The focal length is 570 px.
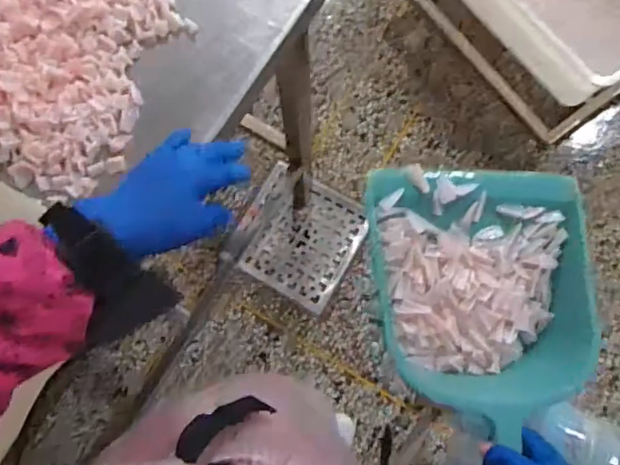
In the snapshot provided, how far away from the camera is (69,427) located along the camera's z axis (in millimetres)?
1285

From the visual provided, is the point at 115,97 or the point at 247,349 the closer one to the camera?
the point at 115,97

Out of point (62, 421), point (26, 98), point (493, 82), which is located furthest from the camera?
point (493, 82)

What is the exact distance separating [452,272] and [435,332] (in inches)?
2.51

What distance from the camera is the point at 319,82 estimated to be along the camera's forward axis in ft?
4.97

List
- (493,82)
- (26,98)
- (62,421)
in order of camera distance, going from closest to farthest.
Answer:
(26,98) → (62,421) → (493,82)

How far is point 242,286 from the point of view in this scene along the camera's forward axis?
1.38 meters

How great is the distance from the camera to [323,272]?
1392 millimetres

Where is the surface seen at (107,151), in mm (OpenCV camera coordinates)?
(-206, -82, 572)

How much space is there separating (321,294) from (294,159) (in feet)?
1.37

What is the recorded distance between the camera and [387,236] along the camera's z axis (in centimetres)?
57.1

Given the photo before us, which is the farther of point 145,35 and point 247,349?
point 247,349

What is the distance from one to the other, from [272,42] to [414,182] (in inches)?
8.53

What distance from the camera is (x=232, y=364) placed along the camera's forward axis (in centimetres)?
134.2

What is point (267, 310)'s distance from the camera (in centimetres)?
137.0

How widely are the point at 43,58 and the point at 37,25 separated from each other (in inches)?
1.49

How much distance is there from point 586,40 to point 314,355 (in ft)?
3.55

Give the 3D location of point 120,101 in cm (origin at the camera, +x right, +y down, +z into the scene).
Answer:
(-19.6, -13.5, 58.0)

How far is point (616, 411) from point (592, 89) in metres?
0.74

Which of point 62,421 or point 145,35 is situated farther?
point 62,421

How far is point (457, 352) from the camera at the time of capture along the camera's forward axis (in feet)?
1.91

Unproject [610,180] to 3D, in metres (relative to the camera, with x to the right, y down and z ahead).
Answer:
(0.755, -0.129, 1.431)

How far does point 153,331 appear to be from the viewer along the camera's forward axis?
4.445ft
